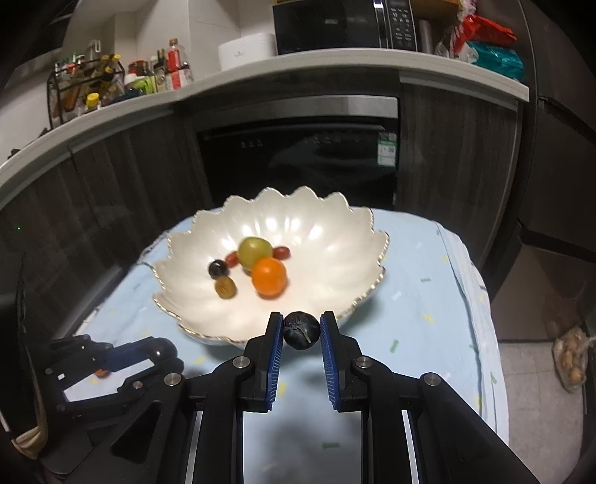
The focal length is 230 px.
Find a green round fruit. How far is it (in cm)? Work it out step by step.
Location: (253, 249)
Opposite edges: (239, 260), (267, 241)
Apparent size = √((267 - 239)² + (260 - 241)²) = 34 px
Actual size ≈ 4.4 cm
Depth = focal length · actual size / apparent size = 230 · 4.4 / 34 = 29.8 cm
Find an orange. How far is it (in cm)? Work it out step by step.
Location: (268, 274)
Opposite edges: (266, 257), (271, 297)
Apparent size = √((271 - 266)² + (297 - 257)²) = 40 px
Actual size ≈ 4.5 cm
Depth = focal length · actual size / apparent size = 230 · 4.5 / 40 = 25.9 cm
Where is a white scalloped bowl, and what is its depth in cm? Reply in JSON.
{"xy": [334, 267], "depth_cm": 29.3}
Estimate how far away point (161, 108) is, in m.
0.468
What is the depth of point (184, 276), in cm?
27.1
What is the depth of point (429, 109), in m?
0.369
